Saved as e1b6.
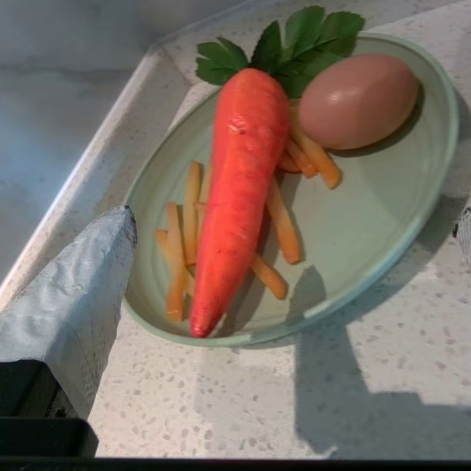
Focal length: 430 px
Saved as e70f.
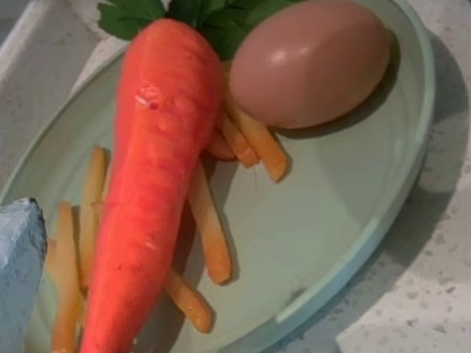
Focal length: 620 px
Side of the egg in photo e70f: right.
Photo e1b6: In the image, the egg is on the right.
